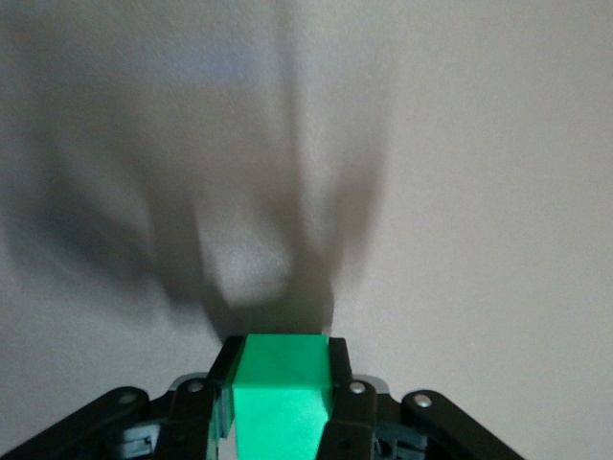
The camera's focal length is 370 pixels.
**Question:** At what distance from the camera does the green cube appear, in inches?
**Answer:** Approximately 4.9 inches

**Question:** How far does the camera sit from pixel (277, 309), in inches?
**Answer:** Approximately 6.3 inches

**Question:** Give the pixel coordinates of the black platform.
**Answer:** There isn't a black platform in this view.

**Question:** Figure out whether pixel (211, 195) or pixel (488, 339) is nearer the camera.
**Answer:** Pixel (211, 195)

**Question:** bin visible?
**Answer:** No

